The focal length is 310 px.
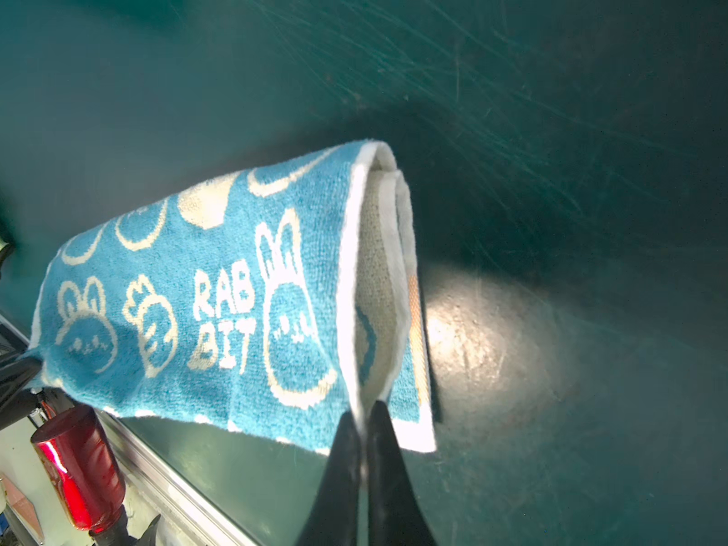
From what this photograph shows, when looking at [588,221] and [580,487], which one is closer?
[588,221]

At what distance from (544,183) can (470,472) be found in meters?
0.132

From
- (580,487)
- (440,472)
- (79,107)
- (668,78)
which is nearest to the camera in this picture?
(668,78)

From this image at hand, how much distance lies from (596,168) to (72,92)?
31.4 centimetres

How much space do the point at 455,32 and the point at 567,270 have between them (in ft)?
0.297

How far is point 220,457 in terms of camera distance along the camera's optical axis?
0.255 metres

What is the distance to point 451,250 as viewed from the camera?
131 mm

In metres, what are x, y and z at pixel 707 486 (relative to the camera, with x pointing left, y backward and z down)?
(-0.122, -0.121, 0.071)

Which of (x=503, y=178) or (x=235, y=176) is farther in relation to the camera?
(x=235, y=176)

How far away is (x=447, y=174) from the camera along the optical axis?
12.2 centimetres

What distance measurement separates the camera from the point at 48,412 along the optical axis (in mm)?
351

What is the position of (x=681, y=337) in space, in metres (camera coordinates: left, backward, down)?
(-0.106, -0.110, 0.020)

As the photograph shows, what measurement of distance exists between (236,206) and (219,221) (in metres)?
0.015

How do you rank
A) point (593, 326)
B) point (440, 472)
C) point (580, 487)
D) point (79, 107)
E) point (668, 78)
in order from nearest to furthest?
point (668, 78) → point (593, 326) → point (580, 487) → point (440, 472) → point (79, 107)

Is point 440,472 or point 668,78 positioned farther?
point 440,472

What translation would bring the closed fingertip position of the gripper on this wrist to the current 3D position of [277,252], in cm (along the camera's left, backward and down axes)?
(2.8, -2.0, -5.2)

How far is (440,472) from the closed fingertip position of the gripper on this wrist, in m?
0.098

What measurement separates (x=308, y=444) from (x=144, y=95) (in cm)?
20.5

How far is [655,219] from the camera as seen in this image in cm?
10.3

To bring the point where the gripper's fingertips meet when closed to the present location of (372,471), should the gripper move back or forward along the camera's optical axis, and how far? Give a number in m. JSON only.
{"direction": "back", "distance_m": 0.024}

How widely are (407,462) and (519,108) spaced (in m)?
0.167

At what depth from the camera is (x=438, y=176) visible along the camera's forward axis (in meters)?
0.124

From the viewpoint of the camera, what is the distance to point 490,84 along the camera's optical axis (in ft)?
0.353

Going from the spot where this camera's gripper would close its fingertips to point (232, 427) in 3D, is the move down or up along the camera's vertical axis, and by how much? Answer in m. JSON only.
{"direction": "down", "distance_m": 0.018}

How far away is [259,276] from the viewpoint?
12.8cm

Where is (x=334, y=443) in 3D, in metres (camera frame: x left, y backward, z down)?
(0.008, -0.080, 0.040)

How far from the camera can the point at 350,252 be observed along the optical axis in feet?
0.312
